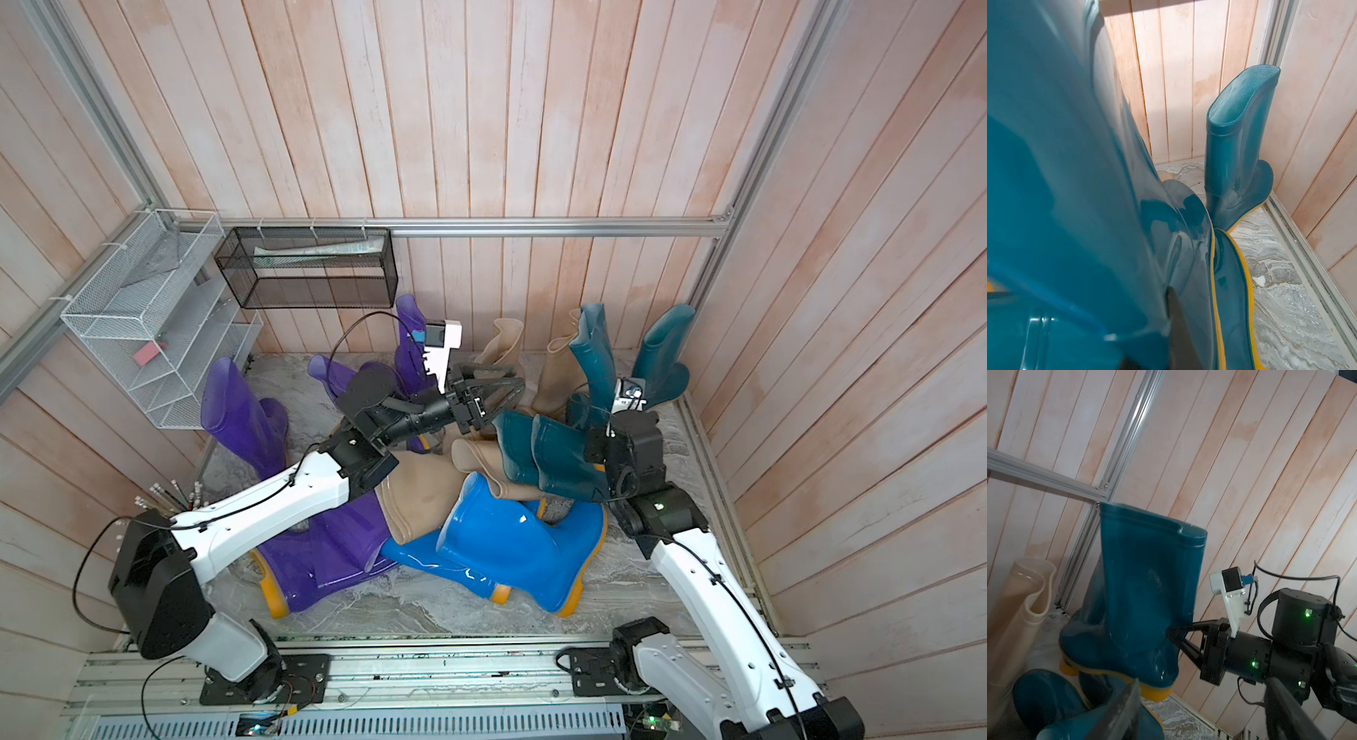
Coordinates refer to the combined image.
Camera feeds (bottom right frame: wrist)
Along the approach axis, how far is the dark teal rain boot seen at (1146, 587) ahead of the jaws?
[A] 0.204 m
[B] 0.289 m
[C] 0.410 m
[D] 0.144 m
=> A
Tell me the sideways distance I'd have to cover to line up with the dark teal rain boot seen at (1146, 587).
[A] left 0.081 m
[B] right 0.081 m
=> A
